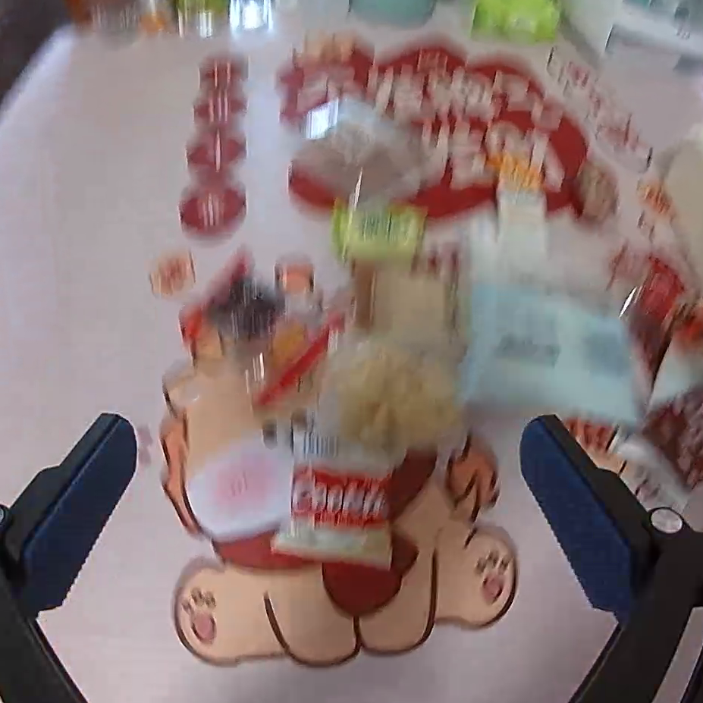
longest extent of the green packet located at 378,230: 2.6 inches
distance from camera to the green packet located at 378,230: 13.3 inches
